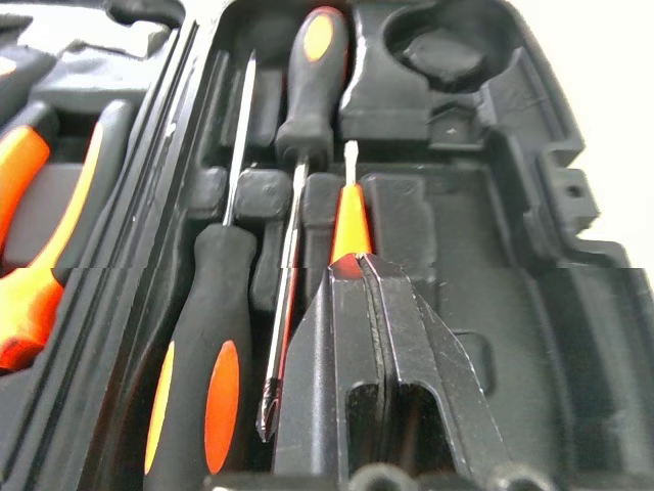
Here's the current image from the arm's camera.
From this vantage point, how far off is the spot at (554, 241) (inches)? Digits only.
4.8
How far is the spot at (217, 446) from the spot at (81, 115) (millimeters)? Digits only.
142
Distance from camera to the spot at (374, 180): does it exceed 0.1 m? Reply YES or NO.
YES.
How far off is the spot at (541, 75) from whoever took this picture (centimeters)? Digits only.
15.8
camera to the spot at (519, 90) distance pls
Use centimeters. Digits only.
15.8
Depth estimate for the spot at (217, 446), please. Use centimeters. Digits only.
9.5
